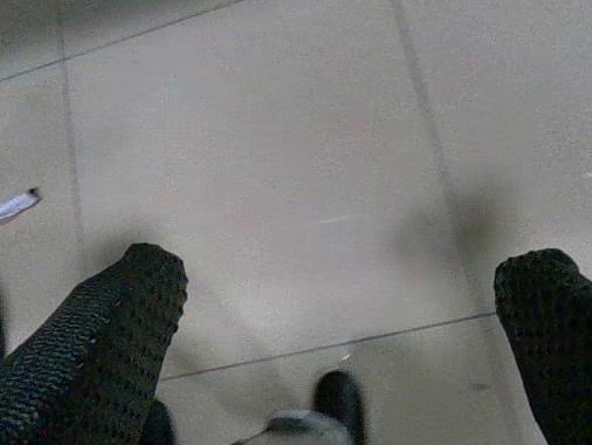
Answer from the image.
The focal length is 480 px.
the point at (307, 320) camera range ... 24.3 inches
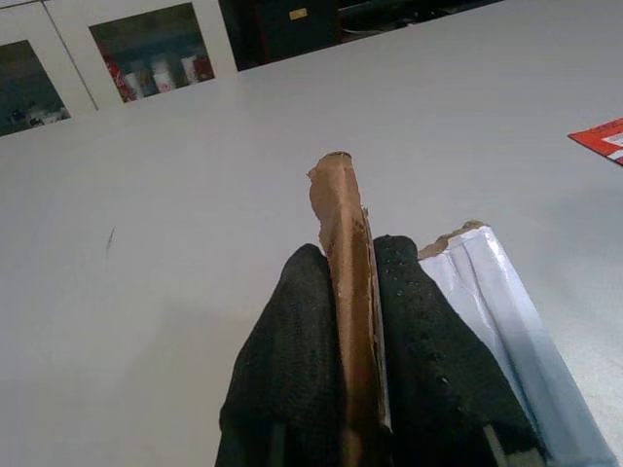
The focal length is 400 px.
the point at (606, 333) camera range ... 5.9 inches
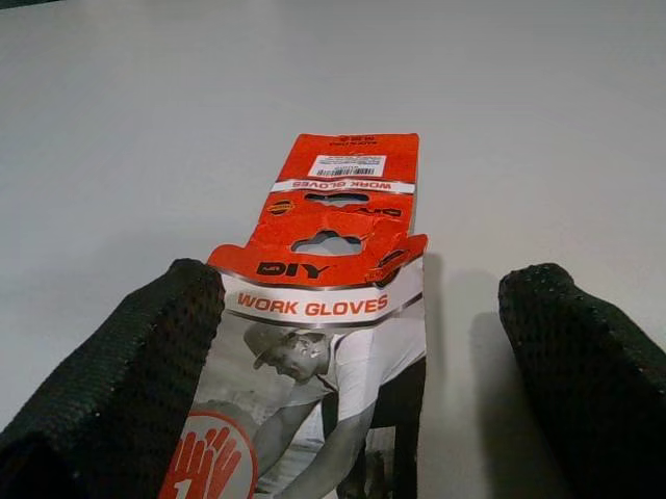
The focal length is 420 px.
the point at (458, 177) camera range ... 5.8 inches
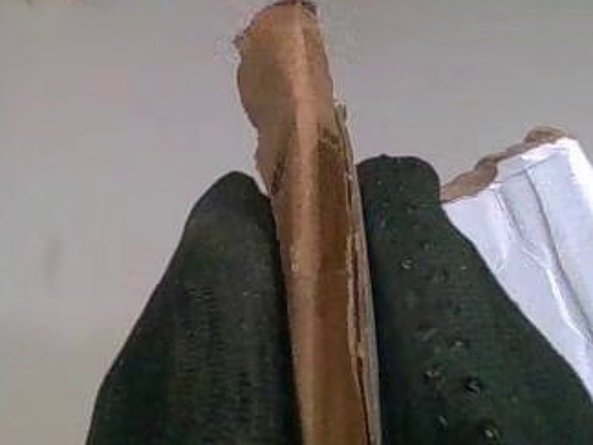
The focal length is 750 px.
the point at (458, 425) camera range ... 2.4 inches
